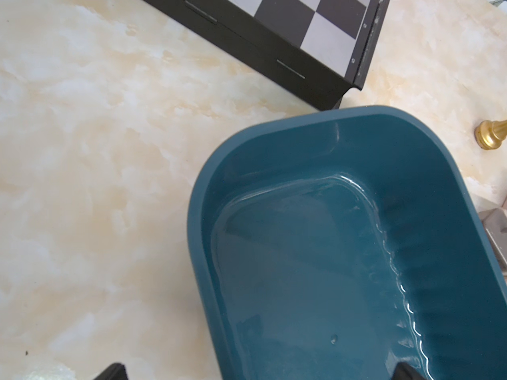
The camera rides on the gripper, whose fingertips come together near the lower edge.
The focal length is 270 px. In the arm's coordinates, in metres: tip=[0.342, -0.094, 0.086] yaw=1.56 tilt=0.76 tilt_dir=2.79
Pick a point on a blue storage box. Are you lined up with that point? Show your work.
Blue storage box: pixel (348, 273)
Where the gripper would land if it went straight down: (225, 345)
Offset right in the image ≈ 0.090 m
Offset up in the image ≈ 0.042 m
Image right, in the arm's axes = (cos(yaw), sin(yaw)) = (cos(1.56), sin(1.56)) = (0.011, 1.000)
Image up, in the arm's axes = (-sin(yaw), cos(yaw)) = (-1.000, 0.011)
Move = offset right · image right + offset up · image up = 0.090 · (0.011, 1.000) + 0.042 · (-1.000, 0.011) = (-0.041, 0.090) m
Goal = tip + move = (0.342, -0.094) + (-0.041, 0.090) = (0.301, -0.004) m
Length of the move = √((-0.041)² + 0.090²) = 0.099 m
Lined up (within 0.02 m)? 0.099 ≥ 0.02, so no
